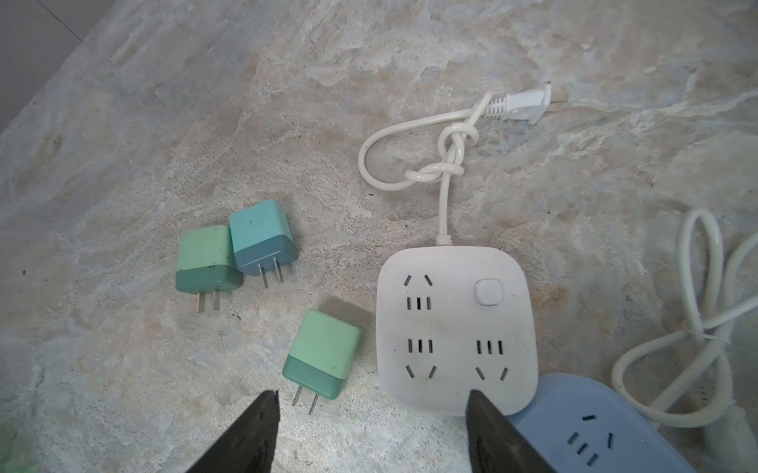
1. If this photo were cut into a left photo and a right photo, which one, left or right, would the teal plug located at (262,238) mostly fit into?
left
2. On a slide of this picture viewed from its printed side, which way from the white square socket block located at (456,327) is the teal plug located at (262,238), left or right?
left
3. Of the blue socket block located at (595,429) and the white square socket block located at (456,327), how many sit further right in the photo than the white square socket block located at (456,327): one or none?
one
